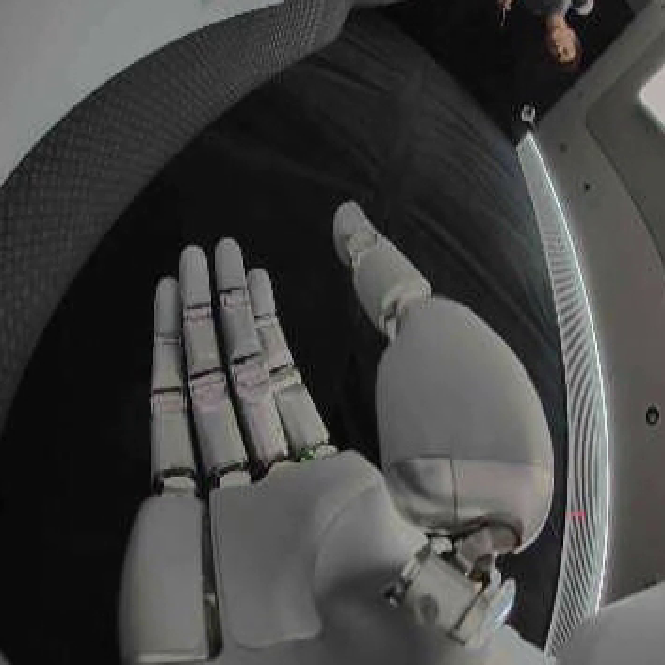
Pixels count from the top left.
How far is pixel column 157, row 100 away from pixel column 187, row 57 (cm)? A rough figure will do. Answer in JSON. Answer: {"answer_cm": 5}
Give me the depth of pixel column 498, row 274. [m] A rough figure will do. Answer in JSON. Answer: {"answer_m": 1.06}
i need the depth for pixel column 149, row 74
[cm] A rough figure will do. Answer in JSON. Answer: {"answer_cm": 13}
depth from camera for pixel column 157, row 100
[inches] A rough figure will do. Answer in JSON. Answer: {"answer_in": 6}
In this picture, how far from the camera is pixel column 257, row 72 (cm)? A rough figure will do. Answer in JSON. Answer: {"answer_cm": 29}
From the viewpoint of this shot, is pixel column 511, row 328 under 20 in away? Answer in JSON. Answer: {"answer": false}
